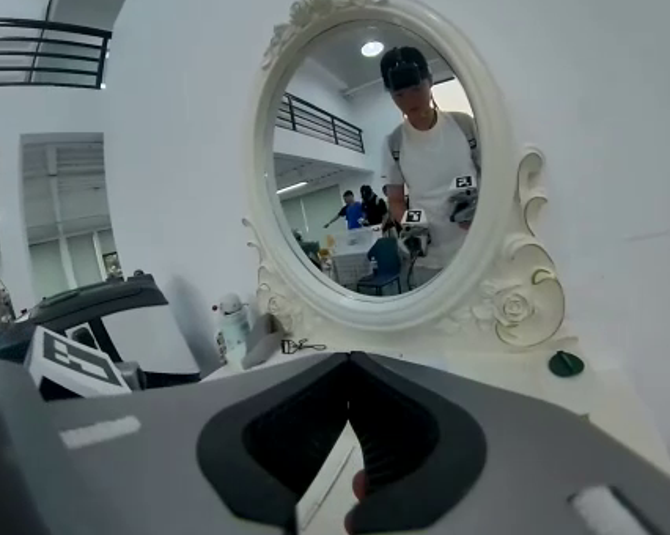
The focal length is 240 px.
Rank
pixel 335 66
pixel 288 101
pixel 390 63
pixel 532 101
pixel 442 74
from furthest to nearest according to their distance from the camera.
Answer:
pixel 288 101 > pixel 335 66 > pixel 390 63 > pixel 442 74 > pixel 532 101

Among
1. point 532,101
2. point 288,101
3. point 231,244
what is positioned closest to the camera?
point 532,101

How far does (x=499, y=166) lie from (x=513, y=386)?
32.1cm

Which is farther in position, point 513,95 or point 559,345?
point 559,345

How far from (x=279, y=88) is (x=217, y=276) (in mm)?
571

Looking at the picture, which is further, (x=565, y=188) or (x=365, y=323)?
(x=365, y=323)

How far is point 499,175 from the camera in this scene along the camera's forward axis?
27.4cm

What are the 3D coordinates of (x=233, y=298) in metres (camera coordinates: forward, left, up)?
(0.641, 0.281, -0.088)

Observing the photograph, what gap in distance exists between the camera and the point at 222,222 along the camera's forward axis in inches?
25.05

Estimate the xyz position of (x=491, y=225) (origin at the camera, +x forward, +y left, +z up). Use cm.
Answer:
(30.1, -22.7, 5.7)

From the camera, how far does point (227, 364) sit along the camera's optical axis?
701mm

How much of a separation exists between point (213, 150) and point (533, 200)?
2.429 feet

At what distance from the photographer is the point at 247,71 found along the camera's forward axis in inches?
17.66

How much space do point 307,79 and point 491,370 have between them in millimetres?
668

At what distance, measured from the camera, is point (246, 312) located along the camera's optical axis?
0.672 metres

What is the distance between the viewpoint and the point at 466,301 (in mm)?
362

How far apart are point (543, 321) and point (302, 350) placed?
47.6cm

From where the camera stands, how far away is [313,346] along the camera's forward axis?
1.763 feet

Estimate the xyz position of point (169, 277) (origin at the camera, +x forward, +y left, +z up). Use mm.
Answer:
(976, 751, -60)

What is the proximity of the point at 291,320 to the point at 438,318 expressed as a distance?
349 millimetres

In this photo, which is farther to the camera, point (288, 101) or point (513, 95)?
point (288, 101)

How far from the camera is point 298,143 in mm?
492

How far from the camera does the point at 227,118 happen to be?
1.712 ft
